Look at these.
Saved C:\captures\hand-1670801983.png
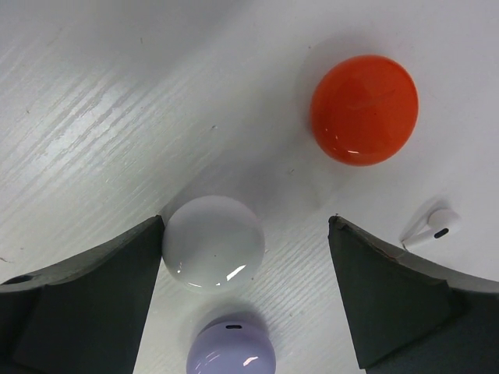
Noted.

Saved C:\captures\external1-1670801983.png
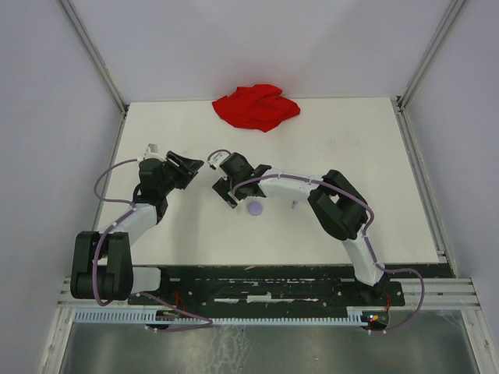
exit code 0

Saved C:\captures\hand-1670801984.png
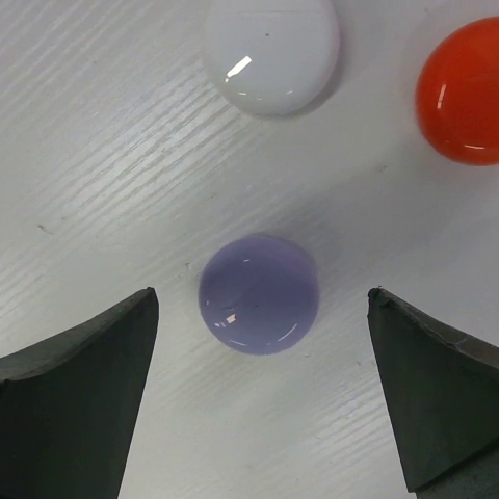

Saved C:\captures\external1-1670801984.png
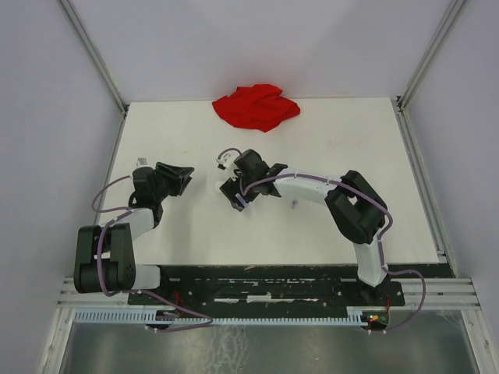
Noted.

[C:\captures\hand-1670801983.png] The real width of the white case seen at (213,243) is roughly 5 centimetres.
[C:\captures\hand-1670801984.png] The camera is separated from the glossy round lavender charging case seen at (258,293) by 16 centimetres.
